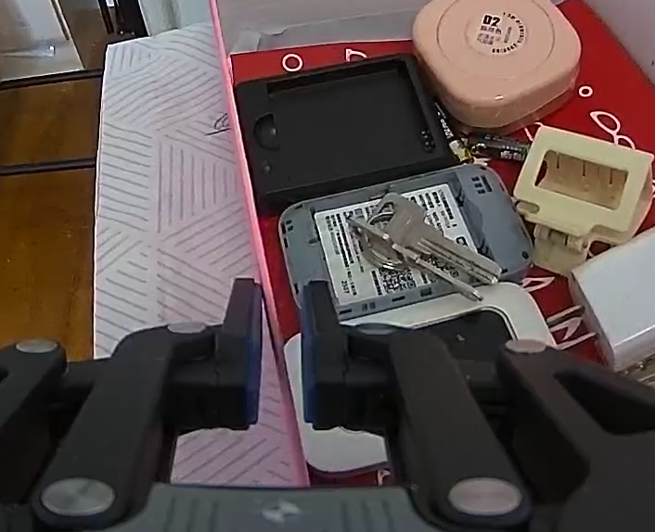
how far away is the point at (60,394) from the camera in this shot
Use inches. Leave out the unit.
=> 3.4
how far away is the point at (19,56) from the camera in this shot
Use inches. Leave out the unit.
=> 47.4
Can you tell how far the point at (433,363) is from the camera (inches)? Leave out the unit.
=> 3.7
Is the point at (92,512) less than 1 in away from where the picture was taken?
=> No.
